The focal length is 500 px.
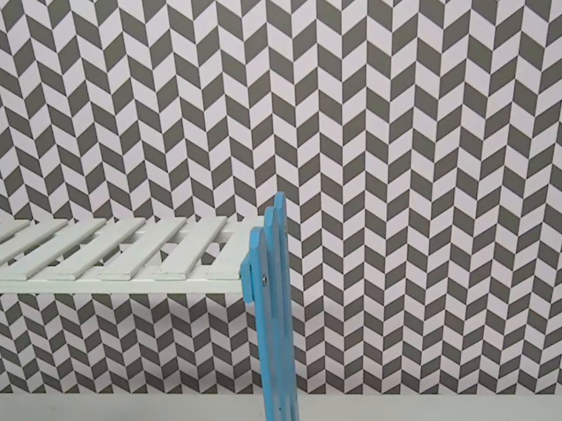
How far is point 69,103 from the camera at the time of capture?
579 mm

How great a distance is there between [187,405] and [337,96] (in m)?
0.388

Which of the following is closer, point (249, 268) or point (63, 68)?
point (249, 268)

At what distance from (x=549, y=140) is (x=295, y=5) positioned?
29.3 cm

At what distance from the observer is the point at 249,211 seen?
595mm

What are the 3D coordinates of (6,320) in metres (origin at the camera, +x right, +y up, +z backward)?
(-0.353, -0.136, -0.621)

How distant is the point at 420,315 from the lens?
1.979 feet

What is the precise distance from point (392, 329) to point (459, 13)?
0.327m

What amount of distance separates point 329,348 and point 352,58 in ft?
1.042

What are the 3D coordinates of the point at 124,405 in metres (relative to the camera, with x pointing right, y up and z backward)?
(-0.199, -0.236, -0.604)

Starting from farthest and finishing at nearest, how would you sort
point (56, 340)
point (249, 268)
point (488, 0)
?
point (56, 340)
point (488, 0)
point (249, 268)

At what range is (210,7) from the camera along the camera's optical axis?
0.543 meters

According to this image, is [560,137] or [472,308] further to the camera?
[472,308]

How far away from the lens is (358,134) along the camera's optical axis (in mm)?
562

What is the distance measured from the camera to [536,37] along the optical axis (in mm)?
524

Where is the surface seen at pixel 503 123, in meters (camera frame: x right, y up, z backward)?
(0.233, 0.080, -0.547)

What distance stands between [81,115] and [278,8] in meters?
0.242

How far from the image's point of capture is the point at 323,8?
0.535 meters

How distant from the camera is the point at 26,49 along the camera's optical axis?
1.861 ft

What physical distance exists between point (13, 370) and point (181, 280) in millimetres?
509

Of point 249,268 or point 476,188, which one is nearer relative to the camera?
point 249,268

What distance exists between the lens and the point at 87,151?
59.2cm

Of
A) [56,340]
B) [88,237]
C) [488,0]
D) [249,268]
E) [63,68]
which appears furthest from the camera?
[56,340]
